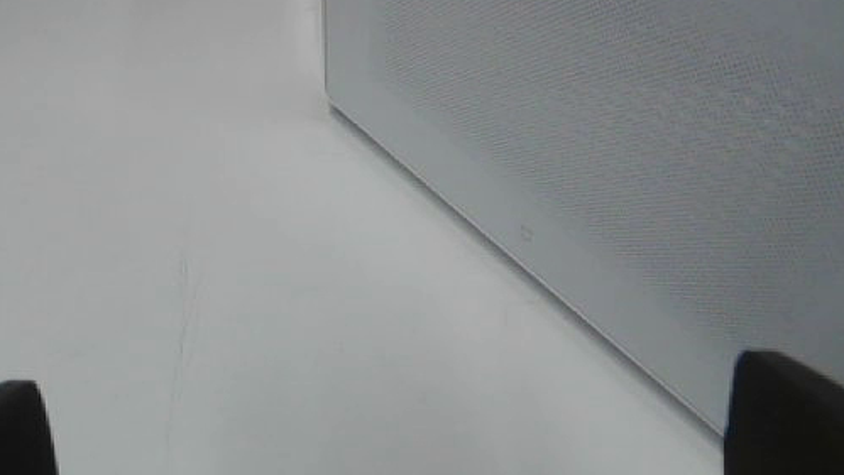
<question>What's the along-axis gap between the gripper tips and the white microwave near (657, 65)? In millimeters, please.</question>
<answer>226 mm</answer>
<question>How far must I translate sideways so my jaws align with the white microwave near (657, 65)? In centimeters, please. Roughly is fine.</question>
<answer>right by 11 cm</answer>
